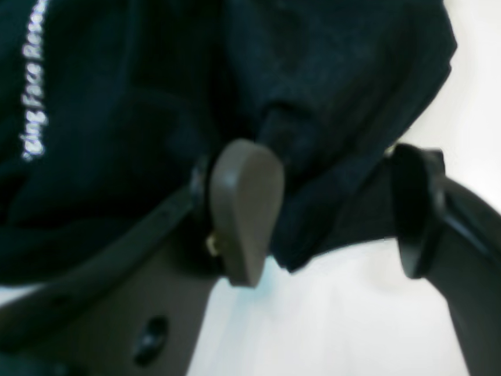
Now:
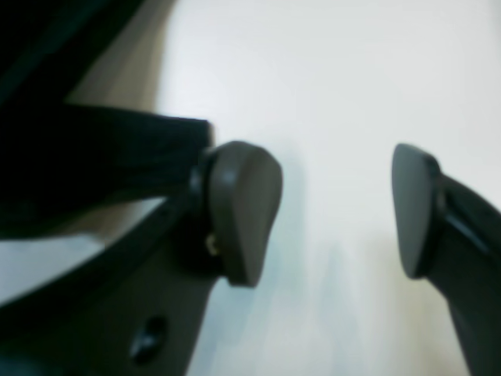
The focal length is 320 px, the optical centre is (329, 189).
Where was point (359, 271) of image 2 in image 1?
[233, 311]
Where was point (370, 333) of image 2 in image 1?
[249, 365]
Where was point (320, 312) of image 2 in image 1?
[203, 354]
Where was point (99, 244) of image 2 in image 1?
out of view
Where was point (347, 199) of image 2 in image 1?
hidden
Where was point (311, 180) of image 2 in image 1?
hidden
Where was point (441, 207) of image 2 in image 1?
on the gripper
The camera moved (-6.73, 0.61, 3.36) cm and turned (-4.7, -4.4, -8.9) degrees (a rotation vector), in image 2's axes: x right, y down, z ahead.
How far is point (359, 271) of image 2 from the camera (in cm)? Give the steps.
Match in image 1: (233, 311)
Lens distortion: small
With the camera's turn undone = (233, 311) rotated by (4.7, 4.4, 8.9) degrees = (246, 266)
Disparity in x = 246 − 359 = -113 px
Pixels from centre = 246 − 329 = -83 px
Depth = (focal length × move right − pixels from centre × move ahead) ÷ disparity = (320 × (-6.73) − (-83) × 3.36) ÷ (-113) = (-2153.6 − (-278.88)) ÷ (-113) = -1874.72 ÷ (-113) = 16.6 cm
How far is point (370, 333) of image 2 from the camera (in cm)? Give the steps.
Match in image 1: (249, 365)
Lens distortion: small
With the camera's turn undone = (249, 365) rotated by (4.7, 4.4, 8.9) degrees = (254, 318)
Disparity in x = 254 − 370 = -116 px
Pixels from centre = 254 − 329 = -75 px
Depth = (focal length × move right − pixels from centre × move ahead) ÷ disparity = (320 × (-6.73) − (-75) × 3.36) ÷ (-116) = (-2153.6 − (-252)) ÷ (-116) = -1901.6 ÷ (-116) = 16.4 cm
